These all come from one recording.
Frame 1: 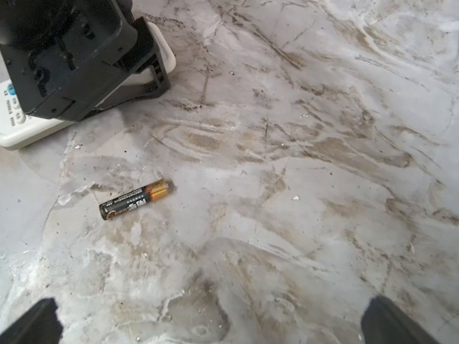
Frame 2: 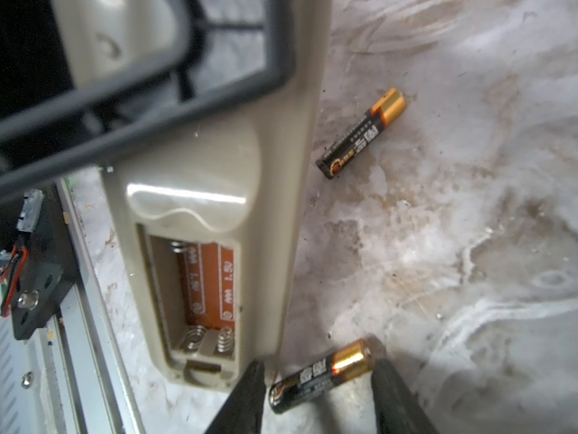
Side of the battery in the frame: right.
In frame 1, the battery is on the left.
